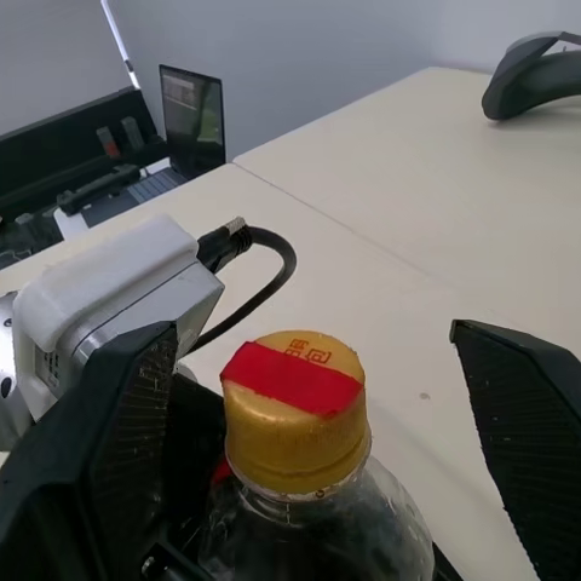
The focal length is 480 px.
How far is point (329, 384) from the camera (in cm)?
8.8
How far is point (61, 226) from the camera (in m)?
0.935
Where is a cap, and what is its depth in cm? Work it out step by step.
Position in the image: (293, 384)
Endpoints: (289, 330), (302, 493)
Span in pixels = sqrt((302 - 289)**2 + (493 - 330)**2) = 164 px
True span ~ 3.2 cm
Depth = focal length * true span / span in pixels = 480 * 3.2 / 164 = 9.4 cm
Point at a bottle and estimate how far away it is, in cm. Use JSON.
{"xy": [304, 508], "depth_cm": 9.5}
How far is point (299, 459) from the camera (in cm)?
8.5
